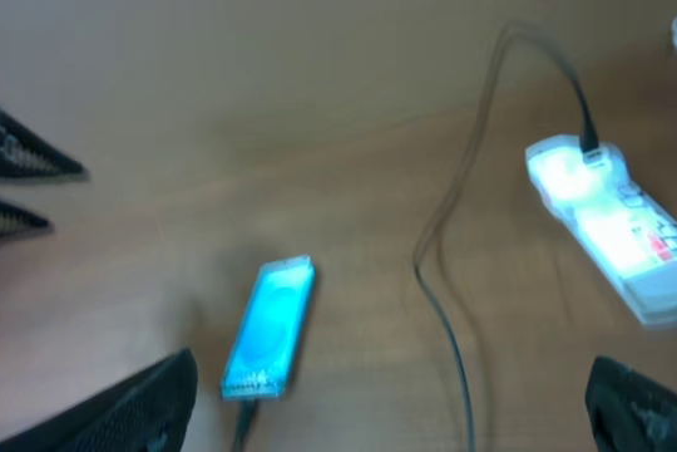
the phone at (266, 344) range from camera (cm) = 39.0
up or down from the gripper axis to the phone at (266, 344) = down
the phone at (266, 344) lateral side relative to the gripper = left
